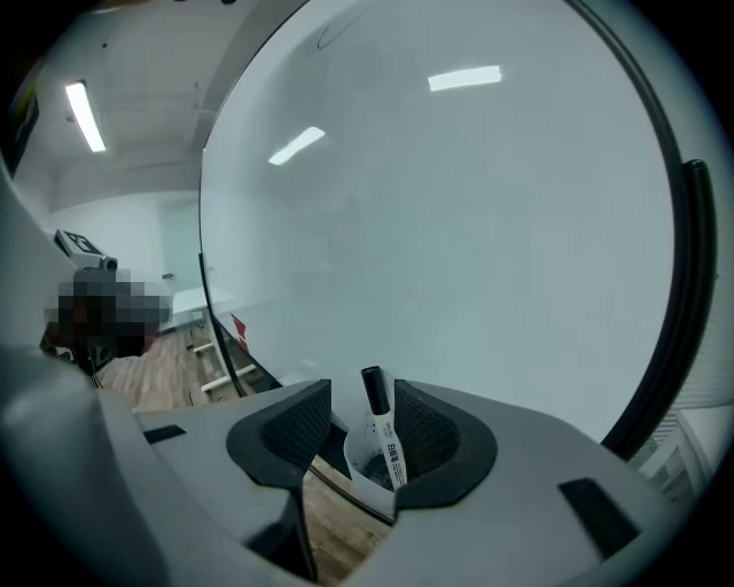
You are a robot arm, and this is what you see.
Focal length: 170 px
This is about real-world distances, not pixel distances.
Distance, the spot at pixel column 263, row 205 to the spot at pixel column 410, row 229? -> 8.5 inches.
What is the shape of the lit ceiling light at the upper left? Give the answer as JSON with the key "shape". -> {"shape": "long rectangle"}
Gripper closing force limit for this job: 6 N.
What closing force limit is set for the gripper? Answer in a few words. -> 6 N
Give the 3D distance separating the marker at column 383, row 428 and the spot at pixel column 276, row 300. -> 7.9 inches.
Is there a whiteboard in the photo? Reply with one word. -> Yes
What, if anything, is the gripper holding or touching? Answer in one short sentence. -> The gripper appears to have a black-capped white marker between its jaws.
